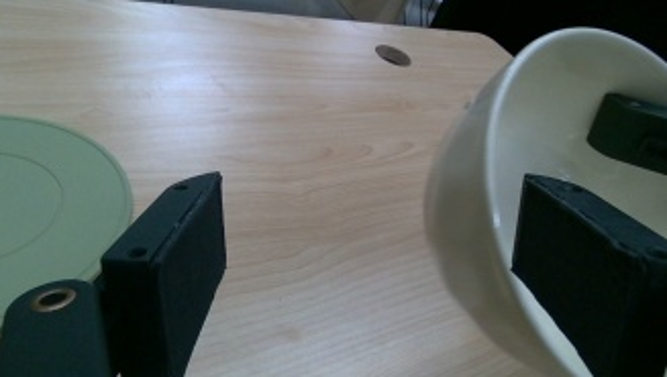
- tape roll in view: 0
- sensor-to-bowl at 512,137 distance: 0.18 m
